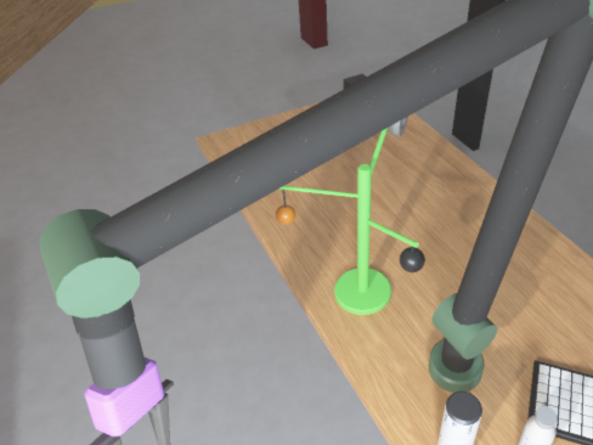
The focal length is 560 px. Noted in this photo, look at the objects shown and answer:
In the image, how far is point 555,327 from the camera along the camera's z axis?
103.3cm

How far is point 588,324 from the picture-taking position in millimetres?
1032

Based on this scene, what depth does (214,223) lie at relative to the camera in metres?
0.570

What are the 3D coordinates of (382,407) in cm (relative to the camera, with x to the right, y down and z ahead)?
(14.7, 31.4, 95.2)

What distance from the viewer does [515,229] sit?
0.740 m

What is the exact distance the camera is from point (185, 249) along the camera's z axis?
2381mm

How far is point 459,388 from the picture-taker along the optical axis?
94.2cm

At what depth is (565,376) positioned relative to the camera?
3.085 ft

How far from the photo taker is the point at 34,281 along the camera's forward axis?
7.600ft

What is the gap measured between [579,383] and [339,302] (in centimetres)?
45.9

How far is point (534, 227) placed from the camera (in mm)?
1232

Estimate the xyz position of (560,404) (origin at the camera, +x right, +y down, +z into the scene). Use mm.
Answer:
(444, 306, 905)

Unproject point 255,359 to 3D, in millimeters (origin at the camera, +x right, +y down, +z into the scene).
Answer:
(-133, 466, 1967)
